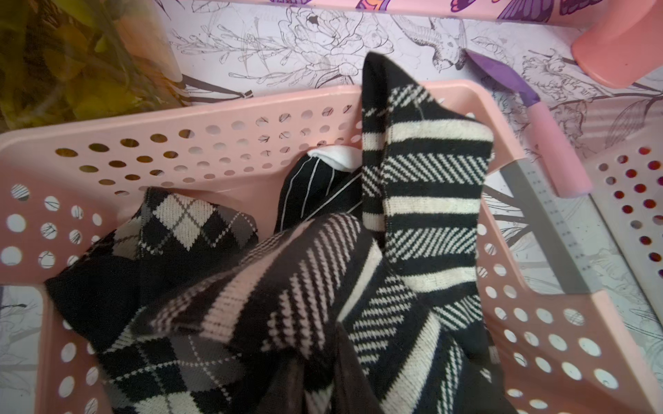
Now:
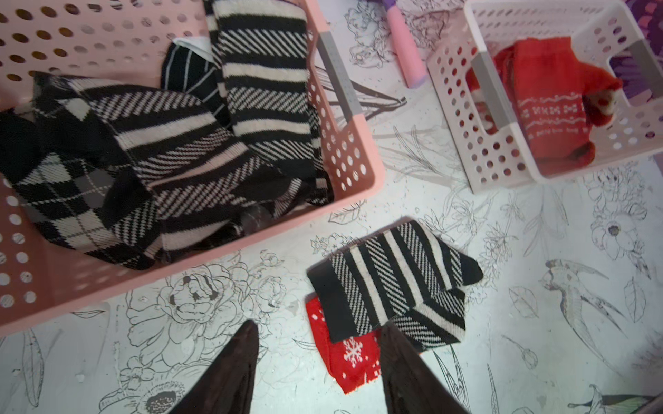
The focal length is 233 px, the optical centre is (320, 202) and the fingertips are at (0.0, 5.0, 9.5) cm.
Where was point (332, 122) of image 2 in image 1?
[512, 267]
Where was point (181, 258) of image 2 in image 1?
out of view
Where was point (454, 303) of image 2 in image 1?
out of view
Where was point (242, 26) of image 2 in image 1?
[415, 151]
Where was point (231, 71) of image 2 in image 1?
[396, 207]
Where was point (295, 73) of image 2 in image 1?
[467, 203]
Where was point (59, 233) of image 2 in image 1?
out of view
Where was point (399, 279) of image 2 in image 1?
out of view
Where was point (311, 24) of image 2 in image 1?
[501, 146]
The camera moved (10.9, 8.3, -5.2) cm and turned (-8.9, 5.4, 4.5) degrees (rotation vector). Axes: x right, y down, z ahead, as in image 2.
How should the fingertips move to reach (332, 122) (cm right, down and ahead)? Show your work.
Same point in image 1: (512, 267)
Lens distortion: small
Corrected for the turn = (512, 267) rotated by (8.9, -5.4, -4.5) degrees = (476, 213)
Parallax in x = 476 - 332 = 144 px
Pixels from centre = 476 - 320 = 156 px
Depth = (focal length * move right - pixels from centre * move ahead) / parallax = (233 * 10.9 - 156 * (-5.2)) / 144 = (2539.7 - (-811.2)) / 144 = 3350.9 / 144 = 23.3 cm
Right of the camera: about 1.2 cm
Down from the camera: about -7.6 cm
Offset = (right, down, depth) - fingertips = (1.2, -7.6, 23.3) - (0.0, 5.0, 9.5) = (1.2, -12.6, 13.8) cm
Between the fingers? no
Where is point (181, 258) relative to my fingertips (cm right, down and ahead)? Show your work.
Same point in image 1: out of view, so can't triangulate
Depth by eye: about 16.3 cm
Right of the camera: about -9.7 cm
Down from the camera: about 3.7 cm
Offset = (right, down, depth) - fingertips = (-9.7, 3.7, 16.3) - (0.0, 5.0, 9.5) = (-9.7, -1.3, 6.8) cm
Between the fingers? no
